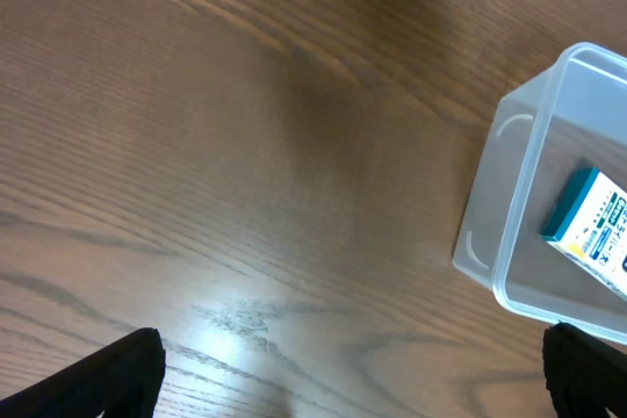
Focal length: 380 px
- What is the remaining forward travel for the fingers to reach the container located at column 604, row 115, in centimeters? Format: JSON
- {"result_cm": 26.7}
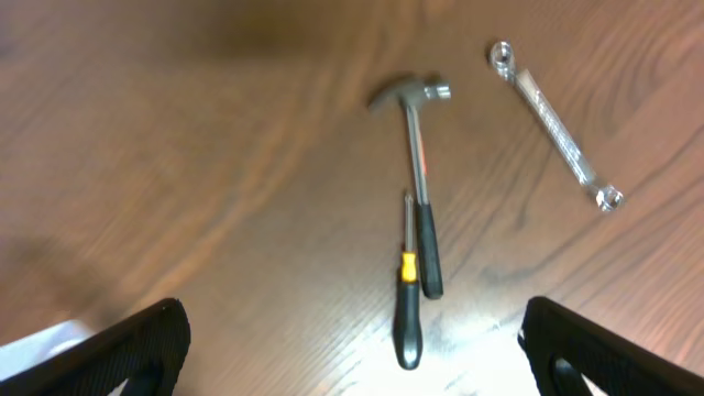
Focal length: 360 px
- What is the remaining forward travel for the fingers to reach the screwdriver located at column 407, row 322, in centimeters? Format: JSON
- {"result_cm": 15.4}
